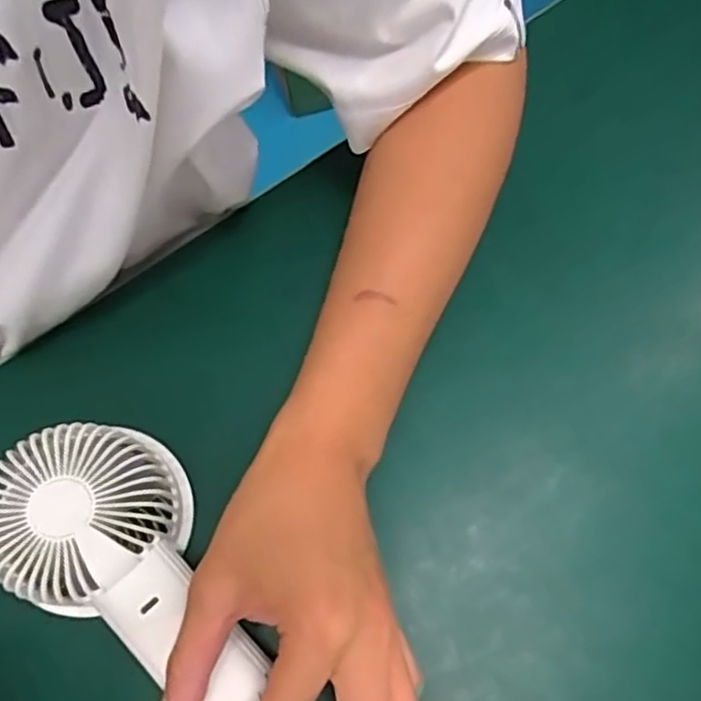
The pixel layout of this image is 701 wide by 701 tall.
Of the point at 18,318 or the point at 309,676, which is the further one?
the point at 18,318

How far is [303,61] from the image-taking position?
1.116 ft

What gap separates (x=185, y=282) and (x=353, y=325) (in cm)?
14.4

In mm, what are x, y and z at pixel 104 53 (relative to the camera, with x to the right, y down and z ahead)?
(-93, -111, 274)

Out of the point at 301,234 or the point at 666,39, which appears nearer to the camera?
the point at 301,234

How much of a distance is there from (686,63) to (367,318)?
33.0cm

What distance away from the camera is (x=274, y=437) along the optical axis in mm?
284

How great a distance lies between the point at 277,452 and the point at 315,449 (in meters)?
0.016

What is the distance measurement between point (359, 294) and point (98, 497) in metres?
0.148

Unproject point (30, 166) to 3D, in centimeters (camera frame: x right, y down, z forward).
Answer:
(-13.6, -7.7, 30.7)

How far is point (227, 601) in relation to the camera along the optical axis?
0.254 m

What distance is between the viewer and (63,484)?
294 mm

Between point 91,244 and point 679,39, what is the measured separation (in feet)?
1.378

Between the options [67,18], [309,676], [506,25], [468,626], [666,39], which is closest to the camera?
[309,676]

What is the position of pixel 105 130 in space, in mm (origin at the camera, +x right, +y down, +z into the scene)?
(-101, -90, 296)

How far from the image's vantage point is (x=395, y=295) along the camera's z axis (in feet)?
1.008

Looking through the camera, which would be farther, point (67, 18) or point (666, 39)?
point (666, 39)

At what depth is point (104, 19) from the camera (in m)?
0.264

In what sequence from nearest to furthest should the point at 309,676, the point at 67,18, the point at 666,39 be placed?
the point at 309,676, the point at 67,18, the point at 666,39

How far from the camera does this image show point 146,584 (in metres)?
0.283

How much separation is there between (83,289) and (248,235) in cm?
10.2

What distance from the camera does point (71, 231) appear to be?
0.320 metres

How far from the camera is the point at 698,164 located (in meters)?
0.397
